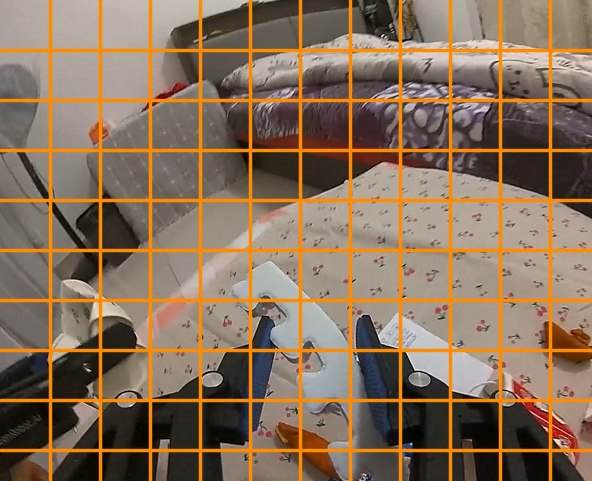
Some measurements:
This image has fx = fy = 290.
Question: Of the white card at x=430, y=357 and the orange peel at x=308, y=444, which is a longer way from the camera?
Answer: The white card

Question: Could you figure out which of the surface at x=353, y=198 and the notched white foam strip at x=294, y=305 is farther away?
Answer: The surface at x=353, y=198

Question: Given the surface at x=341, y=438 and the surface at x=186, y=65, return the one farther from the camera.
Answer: The surface at x=186, y=65

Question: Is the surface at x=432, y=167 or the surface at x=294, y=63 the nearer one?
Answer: The surface at x=432, y=167

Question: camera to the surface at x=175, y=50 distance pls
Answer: About 1.350 m

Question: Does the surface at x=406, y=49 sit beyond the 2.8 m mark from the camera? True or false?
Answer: False

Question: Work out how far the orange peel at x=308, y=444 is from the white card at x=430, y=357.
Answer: About 0.124 m

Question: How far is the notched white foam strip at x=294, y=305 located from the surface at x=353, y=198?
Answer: About 0.353 m

